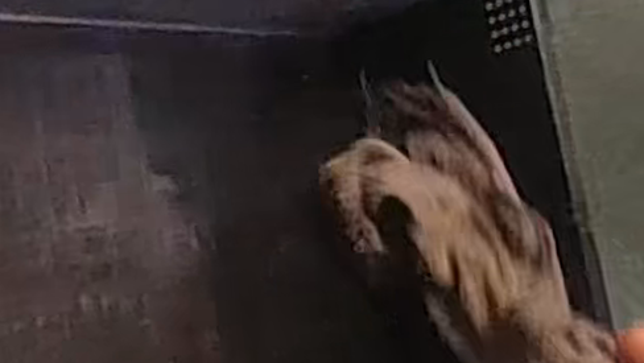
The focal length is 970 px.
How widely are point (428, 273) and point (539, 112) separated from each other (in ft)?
0.32

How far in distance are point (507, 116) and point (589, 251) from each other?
77 millimetres

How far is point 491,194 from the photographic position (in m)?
0.50

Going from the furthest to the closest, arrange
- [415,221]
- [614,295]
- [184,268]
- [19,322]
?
[614,295] → [415,221] → [184,268] → [19,322]

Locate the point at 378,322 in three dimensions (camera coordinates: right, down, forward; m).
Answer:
(0.030, 0.077, 0.538)

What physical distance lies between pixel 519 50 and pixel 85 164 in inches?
8.72

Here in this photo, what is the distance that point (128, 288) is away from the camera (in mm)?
418

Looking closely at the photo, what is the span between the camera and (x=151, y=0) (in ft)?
1.38

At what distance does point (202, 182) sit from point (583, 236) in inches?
7.27

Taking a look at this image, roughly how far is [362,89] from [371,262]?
0.10 meters

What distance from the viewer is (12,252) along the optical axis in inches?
15.30

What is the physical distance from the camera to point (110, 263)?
41.4 cm

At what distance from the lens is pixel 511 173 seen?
0.50 meters

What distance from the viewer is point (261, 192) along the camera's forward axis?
0.51m

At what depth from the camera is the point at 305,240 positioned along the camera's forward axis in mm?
523

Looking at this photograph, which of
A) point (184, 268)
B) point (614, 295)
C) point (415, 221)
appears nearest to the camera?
point (184, 268)

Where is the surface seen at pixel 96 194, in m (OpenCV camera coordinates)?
(-0.097, 0.006, 0.416)

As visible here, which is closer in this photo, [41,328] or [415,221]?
[41,328]

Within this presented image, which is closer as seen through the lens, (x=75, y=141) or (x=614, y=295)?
(x=75, y=141)

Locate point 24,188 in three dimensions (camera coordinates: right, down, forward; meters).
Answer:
(-0.124, 0.003, 0.397)

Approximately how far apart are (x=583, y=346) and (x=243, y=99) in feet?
0.66

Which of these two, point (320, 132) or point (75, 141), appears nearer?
point (75, 141)

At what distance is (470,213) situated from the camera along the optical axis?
50.1cm
